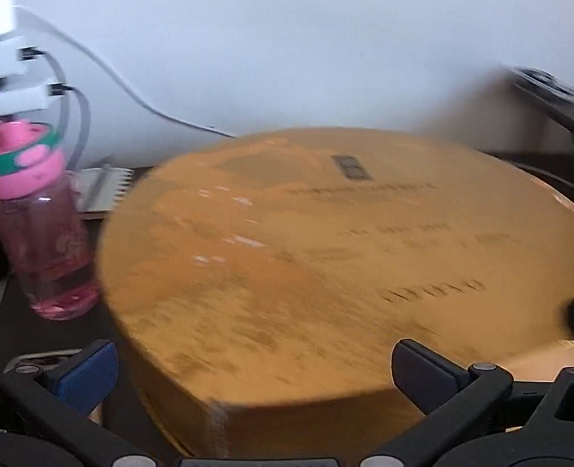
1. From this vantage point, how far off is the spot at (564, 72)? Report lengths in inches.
22.5
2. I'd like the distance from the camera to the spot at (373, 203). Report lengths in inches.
10.5
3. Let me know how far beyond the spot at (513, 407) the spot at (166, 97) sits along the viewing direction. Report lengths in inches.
17.1
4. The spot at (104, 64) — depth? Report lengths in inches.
18.7
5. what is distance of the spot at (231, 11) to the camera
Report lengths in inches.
18.5
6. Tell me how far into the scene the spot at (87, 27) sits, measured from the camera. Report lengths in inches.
17.3
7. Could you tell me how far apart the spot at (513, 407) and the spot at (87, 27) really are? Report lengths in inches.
21.8
